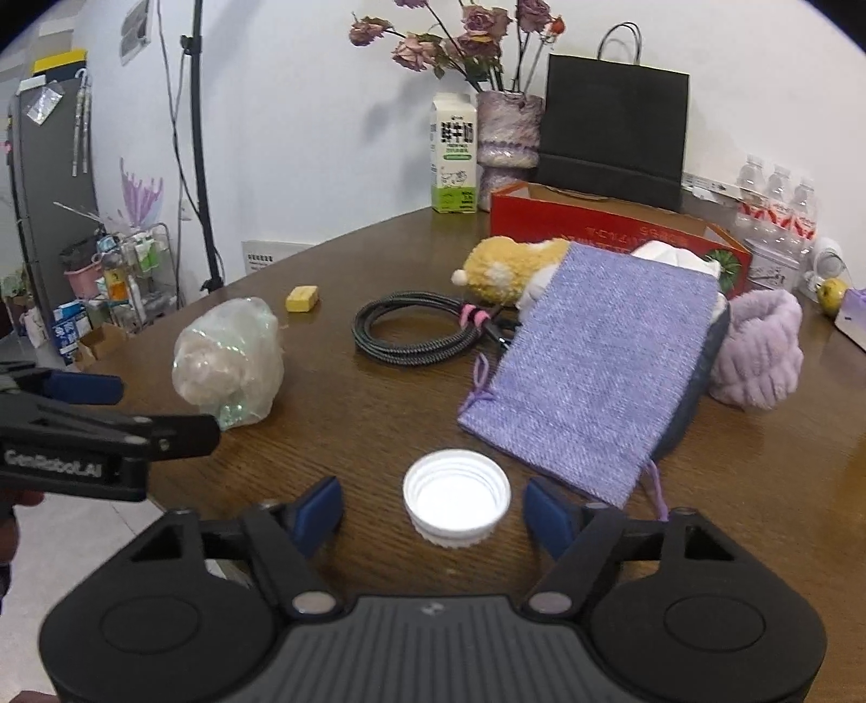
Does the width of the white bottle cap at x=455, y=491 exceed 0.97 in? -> yes
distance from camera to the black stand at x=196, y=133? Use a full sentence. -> Measured from the camera, the black stand at x=196, y=133 is 23.5 in away.
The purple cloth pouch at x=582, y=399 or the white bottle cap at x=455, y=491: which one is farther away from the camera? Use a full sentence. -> Of the purple cloth pouch at x=582, y=399 and the white bottle cap at x=455, y=491, the camera is farther from the purple cloth pouch.
